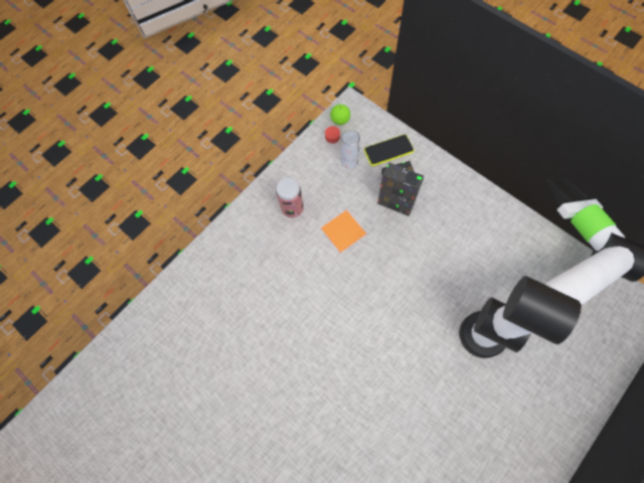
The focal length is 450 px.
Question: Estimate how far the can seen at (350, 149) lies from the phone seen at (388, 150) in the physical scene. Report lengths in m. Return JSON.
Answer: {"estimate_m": 0.17}

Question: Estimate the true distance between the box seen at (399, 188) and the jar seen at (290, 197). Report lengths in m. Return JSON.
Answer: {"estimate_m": 0.29}

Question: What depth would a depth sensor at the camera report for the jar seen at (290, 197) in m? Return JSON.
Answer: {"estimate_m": 1.19}

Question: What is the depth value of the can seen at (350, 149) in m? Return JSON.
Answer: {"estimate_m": 1.25}

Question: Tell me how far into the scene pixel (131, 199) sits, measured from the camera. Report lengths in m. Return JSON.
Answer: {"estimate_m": 2.28}

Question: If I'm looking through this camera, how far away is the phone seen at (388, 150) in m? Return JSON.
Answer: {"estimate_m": 1.36}

